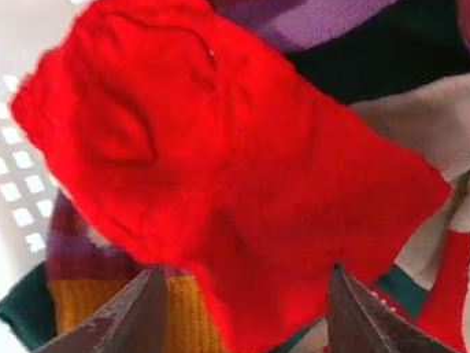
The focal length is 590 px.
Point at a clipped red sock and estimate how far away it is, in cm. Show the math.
Pixel: (215, 165)
Edge pixels: (131, 255), (296, 73)
Apparent size = sqrt((296 - 131)^2 + (255 - 73)^2) = 246 px
Physical size: about 7.1 cm
Distance = focal length * physical size / apparent size = 590 * 7.1 / 246 = 17.0 cm
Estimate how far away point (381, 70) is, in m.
0.183
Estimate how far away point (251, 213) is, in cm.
16.4
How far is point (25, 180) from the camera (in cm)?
22.4
